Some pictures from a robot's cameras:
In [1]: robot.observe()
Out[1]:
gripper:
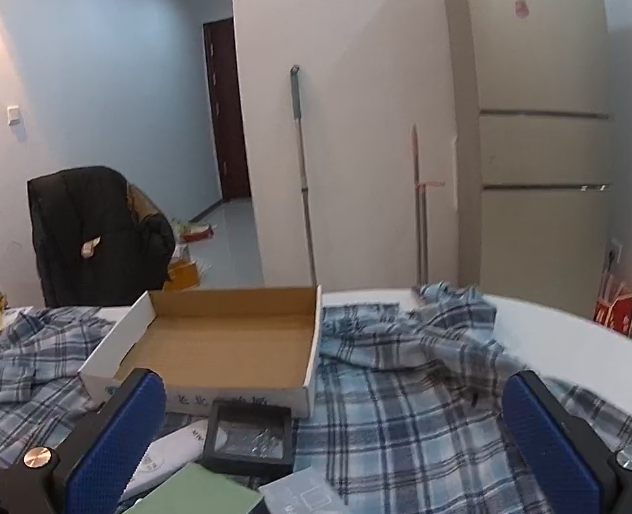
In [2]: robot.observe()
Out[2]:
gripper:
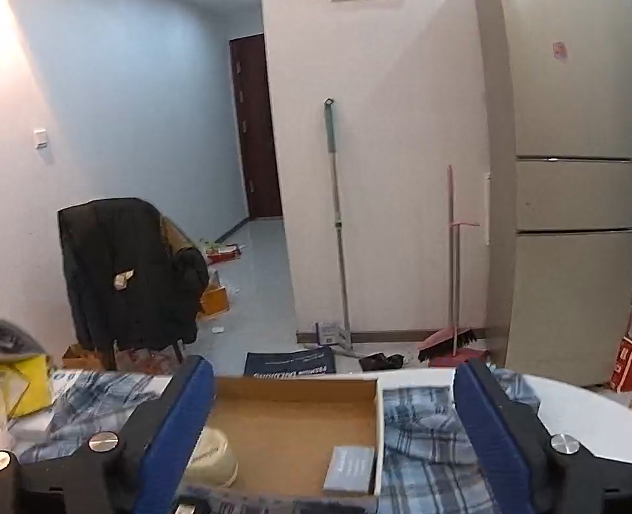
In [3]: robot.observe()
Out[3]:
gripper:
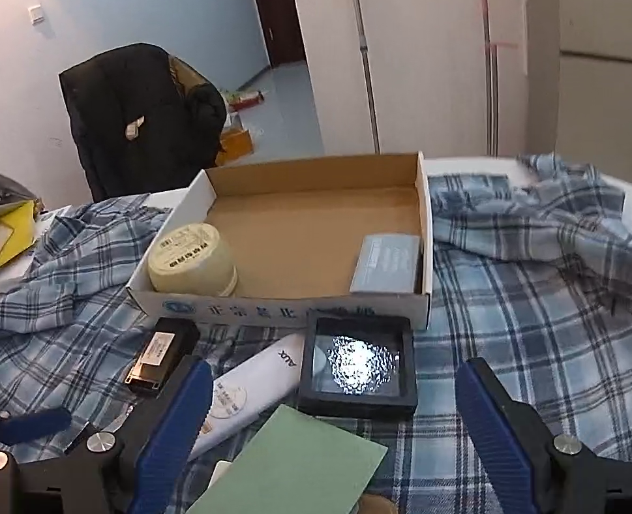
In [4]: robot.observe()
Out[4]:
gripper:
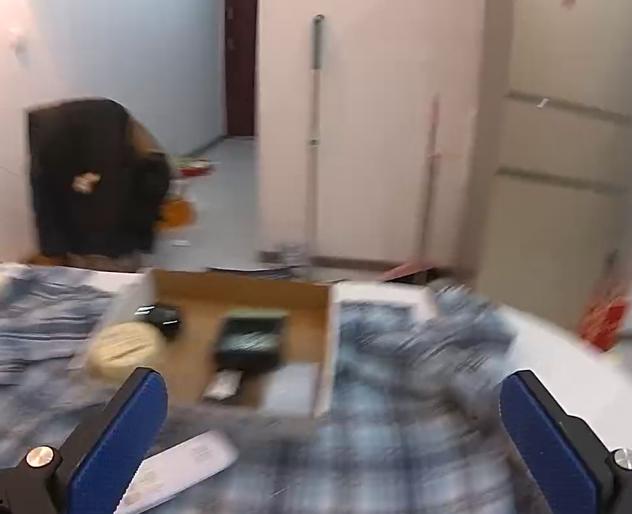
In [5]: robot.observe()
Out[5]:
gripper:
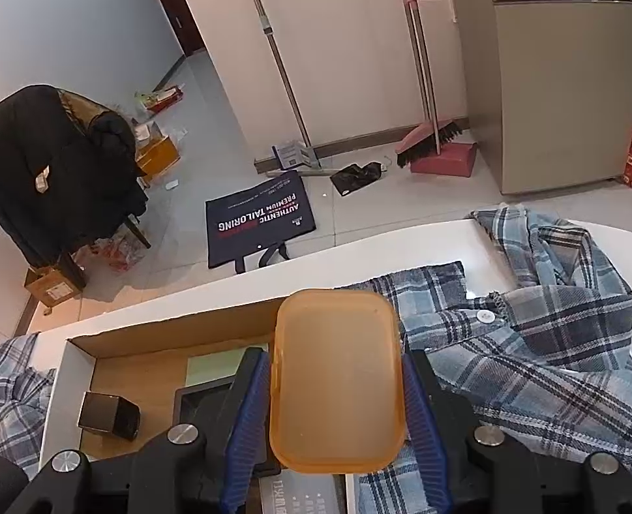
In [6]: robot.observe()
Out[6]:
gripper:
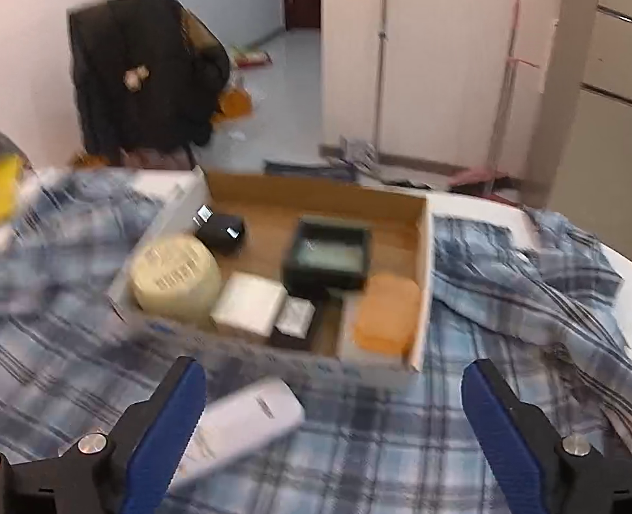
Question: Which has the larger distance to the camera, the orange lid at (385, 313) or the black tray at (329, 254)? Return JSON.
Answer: {"answer": "black tray"}

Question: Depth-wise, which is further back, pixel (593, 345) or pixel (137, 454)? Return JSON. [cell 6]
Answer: {"answer": "pixel (593, 345)"}

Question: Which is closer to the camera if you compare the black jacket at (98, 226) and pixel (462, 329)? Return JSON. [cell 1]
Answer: {"answer": "pixel (462, 329)"}

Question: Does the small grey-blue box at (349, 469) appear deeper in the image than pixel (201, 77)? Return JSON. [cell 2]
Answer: {"answer": false}

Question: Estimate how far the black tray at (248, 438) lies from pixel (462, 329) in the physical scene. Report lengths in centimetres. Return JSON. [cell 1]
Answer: {"answer_cm": 23}

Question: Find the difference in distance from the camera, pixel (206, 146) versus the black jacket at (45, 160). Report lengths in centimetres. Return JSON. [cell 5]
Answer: {"answer_cm": 103}

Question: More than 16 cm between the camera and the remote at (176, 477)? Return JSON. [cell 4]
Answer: {"answer": true}

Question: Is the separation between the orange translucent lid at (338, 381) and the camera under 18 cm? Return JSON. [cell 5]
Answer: {"answer": true}

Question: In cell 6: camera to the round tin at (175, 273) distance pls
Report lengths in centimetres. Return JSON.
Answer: {"answer_cm": 29}

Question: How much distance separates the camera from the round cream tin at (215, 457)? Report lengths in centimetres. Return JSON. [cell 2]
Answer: {"answer_cm": 38}

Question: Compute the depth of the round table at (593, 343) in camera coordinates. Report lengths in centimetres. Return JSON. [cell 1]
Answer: {"answer_cm": 37}

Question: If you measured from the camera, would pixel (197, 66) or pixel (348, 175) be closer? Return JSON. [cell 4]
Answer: {"answer": "pixel (348, 175)"}

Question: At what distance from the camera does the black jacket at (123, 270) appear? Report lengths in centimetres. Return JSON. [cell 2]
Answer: {"answer_cm": 151}

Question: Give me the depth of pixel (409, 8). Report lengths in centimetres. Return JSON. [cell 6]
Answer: {"answer_cm": 130}

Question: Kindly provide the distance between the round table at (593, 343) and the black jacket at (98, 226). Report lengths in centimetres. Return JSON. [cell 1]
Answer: {"answer_cm": 163}

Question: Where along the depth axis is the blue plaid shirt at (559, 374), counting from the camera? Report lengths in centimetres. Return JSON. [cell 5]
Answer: {"answer_cm": 19}

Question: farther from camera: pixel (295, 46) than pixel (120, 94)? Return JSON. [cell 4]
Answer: {"answer": false}

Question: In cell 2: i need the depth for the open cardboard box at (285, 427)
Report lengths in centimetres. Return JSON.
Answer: {"answer_cm": 48}

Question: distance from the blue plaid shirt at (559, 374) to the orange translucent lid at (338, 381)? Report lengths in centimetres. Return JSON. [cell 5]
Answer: {"answer_cm": 15}

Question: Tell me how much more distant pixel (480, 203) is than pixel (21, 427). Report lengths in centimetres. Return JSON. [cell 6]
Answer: {"answer_cm": 20}

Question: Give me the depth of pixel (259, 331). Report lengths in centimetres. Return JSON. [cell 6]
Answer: {"answer_cm": 29}

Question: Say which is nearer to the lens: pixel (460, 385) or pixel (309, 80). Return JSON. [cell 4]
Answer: {"answer": "pixel (460, 385)"}

